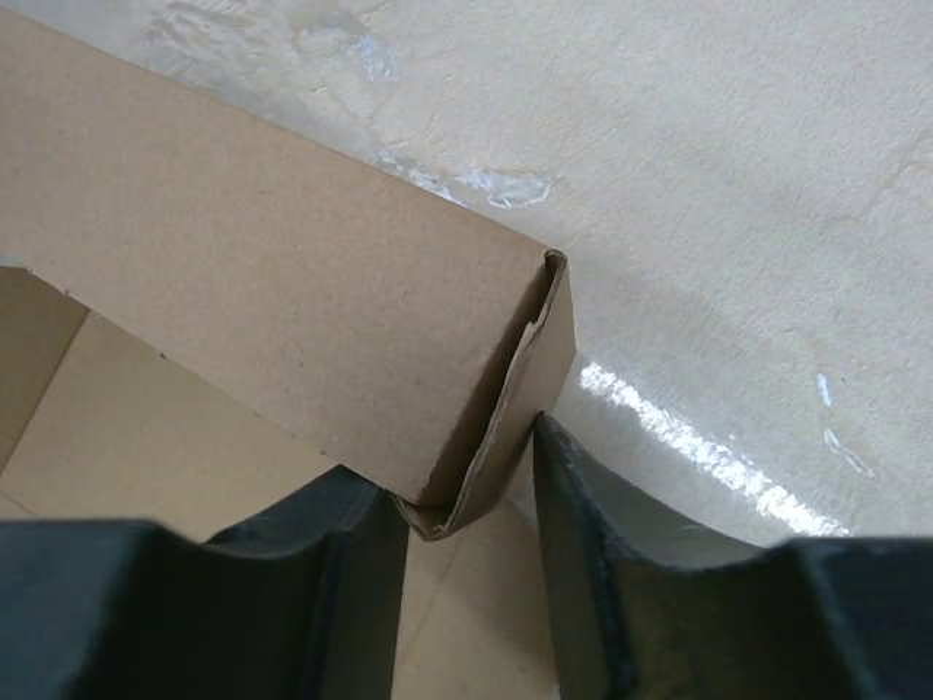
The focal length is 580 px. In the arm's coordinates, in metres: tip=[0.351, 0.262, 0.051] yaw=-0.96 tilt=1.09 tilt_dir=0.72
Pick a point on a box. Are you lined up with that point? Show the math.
Box: at (394, 327)
Spot straight below the gripper: (472, 427)
Gap right in the picture: about -0.002 m
Gap up in the picture: about 0.014 m
Picture right, in the arm's axes = (cos(yaw), sin(yaw)) = (cos(-0.96), sin(-0.96)) = (0.574, -0.819)
Picture up, in the arm's axes = (-sin(yaw), cos(yaw)) = (0.819, 0.574)
Move = gap right * picture right + gap up * picture up = -0.002 * (0.574, -0.819) + 0.014 * (0.819, 0.574) = (0.010, 0.010) m
Goal = tip + move = (0.351, 0.262) + (0.010, 0.010) = (0.361, 0.272) m
Distance to move = sqrt(0.010^2 + 0.010^2) = 0.014 m
Lined up (within 0.02 m)? 0.014 < 0.02, so yes
